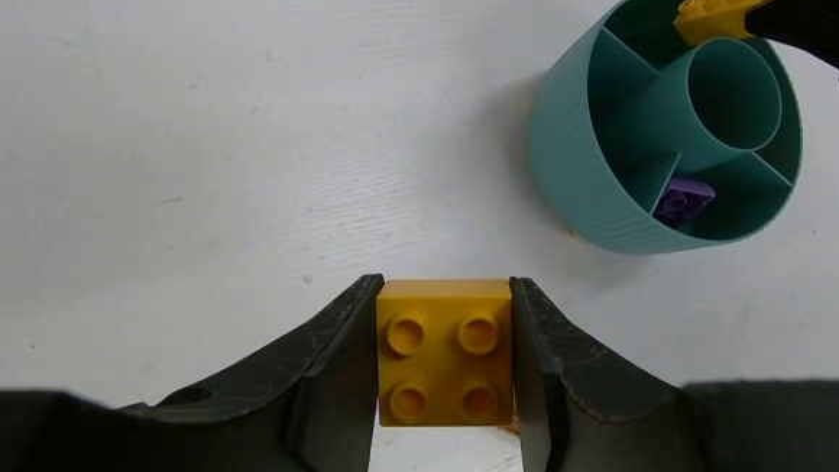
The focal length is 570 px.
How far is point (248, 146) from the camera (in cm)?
31.8
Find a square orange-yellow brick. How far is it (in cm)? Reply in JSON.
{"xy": [441, 330], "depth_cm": 13.0}
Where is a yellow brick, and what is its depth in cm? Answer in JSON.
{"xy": [718, 5], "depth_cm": 28.9}
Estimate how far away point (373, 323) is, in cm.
12.8
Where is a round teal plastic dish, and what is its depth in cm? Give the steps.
Location: (638, 110)
Edges: (576, 43), (761, 228)
Apparent size = sqrt((761 - 576)^2 + (228 - 43)^2) = 262 px
Real size: about 14.8 cm
Depth = focal length * real size / apparent size = 570 * 14.8 / 262 = 32.2 cm
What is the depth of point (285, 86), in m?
0.330
